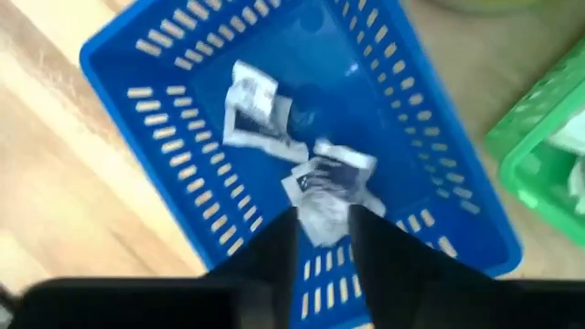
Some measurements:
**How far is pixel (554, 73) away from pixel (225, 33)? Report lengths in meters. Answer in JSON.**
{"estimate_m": 0.148}

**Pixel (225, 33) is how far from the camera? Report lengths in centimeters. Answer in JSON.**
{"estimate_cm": 14.2}

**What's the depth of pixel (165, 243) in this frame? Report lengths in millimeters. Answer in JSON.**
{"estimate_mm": 193}

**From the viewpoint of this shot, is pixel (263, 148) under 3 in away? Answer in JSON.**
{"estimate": false}

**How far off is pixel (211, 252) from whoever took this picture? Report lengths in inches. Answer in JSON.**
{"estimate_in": 5.0}

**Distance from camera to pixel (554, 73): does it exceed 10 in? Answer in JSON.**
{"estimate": false}

